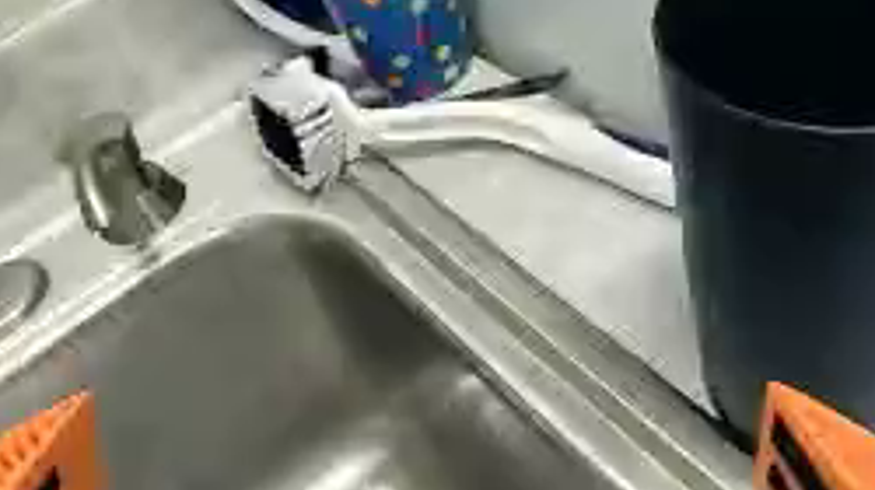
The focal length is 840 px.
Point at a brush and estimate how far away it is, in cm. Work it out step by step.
Position in the image: (313, 131)
Edge pixels: (252, 123), (619, 141)
Size in the image = √((619 - 252)² + (141 - 123)²) = 367 px
True size ≈ 19.5 cm
Depth = focal length · true size / size in the image = 840 · 19.5 / 367 = 44.6 cm
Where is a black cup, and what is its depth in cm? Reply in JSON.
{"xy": [859, 61], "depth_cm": 24.3}
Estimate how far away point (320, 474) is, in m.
0.55
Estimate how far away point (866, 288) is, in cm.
21.3
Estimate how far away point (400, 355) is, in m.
0.45
